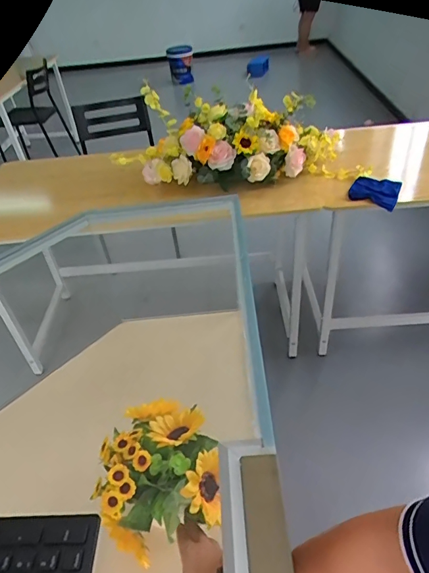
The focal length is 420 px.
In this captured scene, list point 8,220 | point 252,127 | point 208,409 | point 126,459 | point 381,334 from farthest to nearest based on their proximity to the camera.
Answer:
point 381,334 → point 8,220 → point 252,127 → point 208,409 → point 126,459

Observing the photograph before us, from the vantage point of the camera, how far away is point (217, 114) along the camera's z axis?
4.232ft

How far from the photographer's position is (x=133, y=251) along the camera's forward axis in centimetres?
216.3

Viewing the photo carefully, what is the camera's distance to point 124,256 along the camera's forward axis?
2.176m

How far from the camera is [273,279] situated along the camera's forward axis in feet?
6.595

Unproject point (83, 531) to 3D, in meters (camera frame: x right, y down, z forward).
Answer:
(-0.109, 0.204, 0.352)

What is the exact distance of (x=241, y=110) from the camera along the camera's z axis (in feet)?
4.240

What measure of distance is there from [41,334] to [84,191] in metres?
0.968

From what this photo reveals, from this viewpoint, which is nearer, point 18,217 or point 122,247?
point 18,217

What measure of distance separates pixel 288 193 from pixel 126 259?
1106mm

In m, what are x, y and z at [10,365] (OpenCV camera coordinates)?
(-0.784, 0.305, 1.620)

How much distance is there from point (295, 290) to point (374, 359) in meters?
0.441

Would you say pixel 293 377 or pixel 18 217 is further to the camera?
pixel 293 377

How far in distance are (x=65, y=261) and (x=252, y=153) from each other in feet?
3.837

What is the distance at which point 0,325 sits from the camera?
5.101ft

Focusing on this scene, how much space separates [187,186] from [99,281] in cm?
100.4

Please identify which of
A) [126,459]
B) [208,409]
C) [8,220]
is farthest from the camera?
[8,220]

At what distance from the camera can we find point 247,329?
1.763 feet

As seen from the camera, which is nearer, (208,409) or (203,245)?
(208,409)

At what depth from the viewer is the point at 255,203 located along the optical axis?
1328 millimetres

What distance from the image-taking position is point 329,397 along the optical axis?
1.748m

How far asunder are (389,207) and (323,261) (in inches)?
11.97

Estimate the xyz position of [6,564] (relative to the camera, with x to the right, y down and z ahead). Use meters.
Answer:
(-0.166, 0.221, 0.335)
